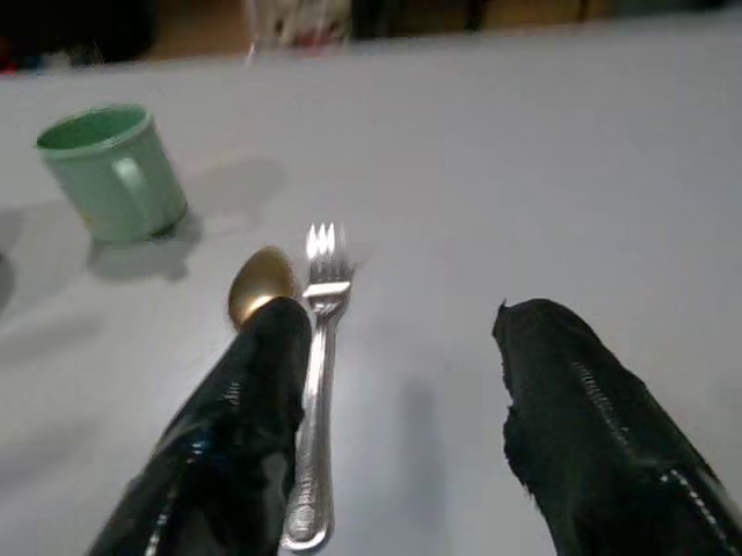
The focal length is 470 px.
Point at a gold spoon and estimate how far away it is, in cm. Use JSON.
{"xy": [263, 278], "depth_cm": 28.1}
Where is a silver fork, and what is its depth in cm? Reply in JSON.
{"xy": [310, 518], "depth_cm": 19.3}
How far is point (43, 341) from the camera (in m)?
0.29
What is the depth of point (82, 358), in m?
0.27
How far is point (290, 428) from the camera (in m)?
0.08
